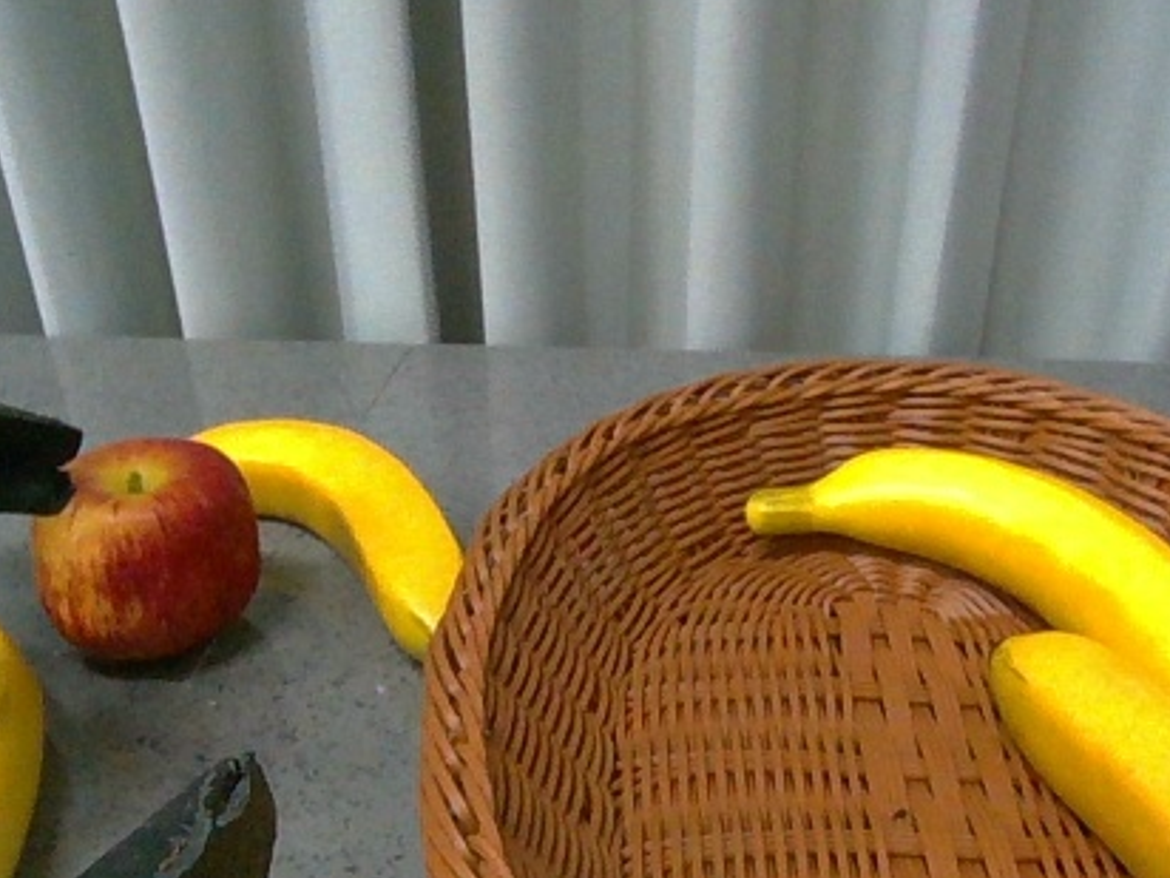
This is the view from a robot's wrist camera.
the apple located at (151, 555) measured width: 7.0 cm
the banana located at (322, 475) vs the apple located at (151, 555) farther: the banana
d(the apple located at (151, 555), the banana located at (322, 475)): 8.4 cm
